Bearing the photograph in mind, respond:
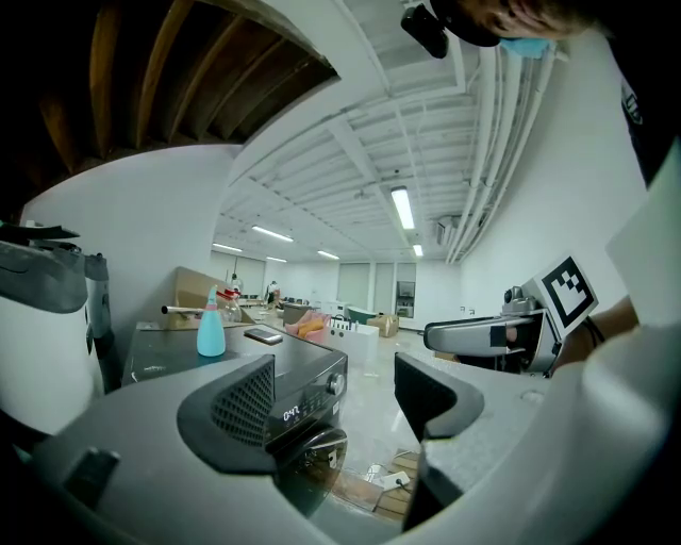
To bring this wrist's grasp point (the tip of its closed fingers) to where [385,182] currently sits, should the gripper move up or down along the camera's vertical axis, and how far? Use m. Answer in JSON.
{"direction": "up", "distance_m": 1.223}

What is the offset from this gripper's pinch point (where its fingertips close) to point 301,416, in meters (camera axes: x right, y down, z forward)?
(-0.097, 0.286, 0.185)

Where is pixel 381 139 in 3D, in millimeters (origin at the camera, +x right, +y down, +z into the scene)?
(465, -1473, 1426)

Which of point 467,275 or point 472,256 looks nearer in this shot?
point 472,256

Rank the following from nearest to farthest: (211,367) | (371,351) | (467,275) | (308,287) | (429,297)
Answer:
(211,367), (371,351), (467,275), (429,297), (308,287)

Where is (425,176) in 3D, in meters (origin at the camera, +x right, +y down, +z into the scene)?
(1.185, -1.344, 1.847)

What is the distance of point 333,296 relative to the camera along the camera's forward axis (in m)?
5.757

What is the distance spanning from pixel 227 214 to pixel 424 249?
5.954m

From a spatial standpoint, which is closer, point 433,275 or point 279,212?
point 279,212

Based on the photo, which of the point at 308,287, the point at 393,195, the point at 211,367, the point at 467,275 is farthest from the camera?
the point at 308,287

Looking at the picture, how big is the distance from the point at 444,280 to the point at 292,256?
5.479m

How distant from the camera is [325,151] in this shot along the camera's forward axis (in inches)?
66.09

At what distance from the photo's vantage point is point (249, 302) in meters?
5.553

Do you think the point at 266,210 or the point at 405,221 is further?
the point at 266,210

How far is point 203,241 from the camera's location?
1.325 meters

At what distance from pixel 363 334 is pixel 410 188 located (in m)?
2.737

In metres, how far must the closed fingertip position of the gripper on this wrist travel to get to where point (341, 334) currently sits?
3.329

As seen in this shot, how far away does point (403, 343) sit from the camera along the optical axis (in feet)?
13.920

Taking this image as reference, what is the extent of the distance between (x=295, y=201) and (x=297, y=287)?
146.84 inches

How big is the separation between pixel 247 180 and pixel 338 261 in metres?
4.329

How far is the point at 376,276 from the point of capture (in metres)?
5.843

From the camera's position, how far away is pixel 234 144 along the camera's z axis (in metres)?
1.263

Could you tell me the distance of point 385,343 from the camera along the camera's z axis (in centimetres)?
423.0

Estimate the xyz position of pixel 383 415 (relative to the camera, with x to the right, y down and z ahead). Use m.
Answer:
(0.501, 1.617, 1.414)

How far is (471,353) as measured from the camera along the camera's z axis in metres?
0.113

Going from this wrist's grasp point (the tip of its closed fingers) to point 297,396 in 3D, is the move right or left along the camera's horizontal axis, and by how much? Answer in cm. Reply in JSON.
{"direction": "left", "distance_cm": 10.1}

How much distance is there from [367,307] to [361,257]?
1.840 m
